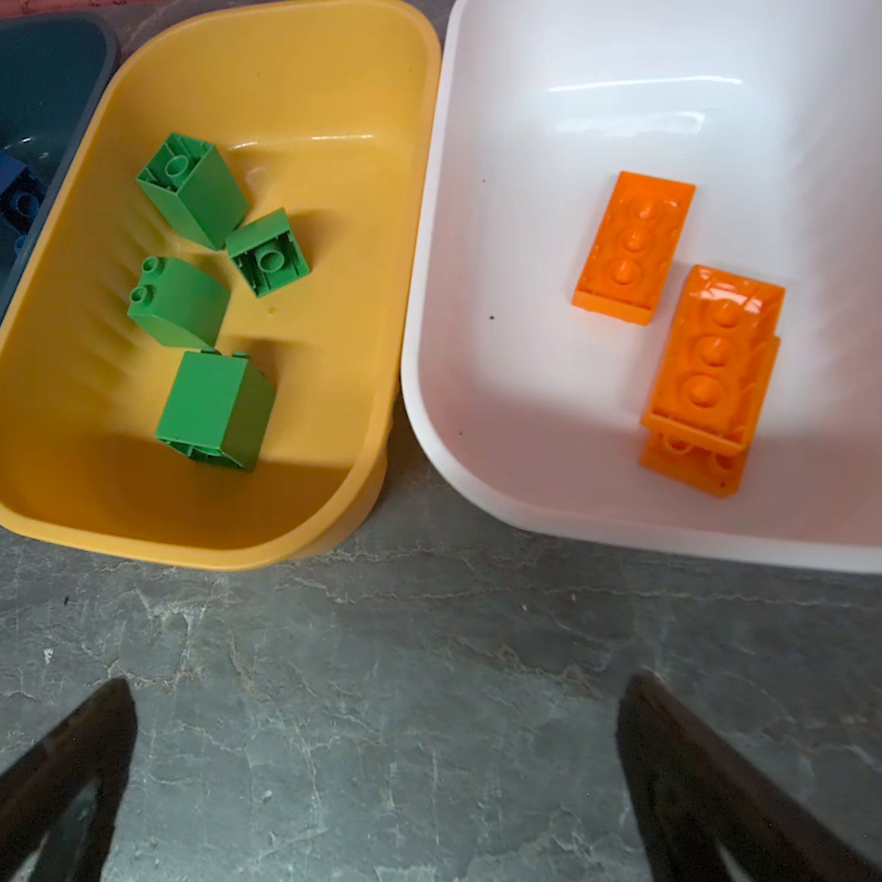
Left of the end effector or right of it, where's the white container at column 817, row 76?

right

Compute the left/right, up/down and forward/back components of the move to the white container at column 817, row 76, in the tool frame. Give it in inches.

7.6 in right / 4.6 in up / 7.3 in forward

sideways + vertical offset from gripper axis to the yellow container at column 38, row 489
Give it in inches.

5.0 in left / 0.8 in down

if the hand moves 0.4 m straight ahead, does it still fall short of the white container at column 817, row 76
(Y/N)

N

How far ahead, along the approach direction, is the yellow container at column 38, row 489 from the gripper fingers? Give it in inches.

4.1 in

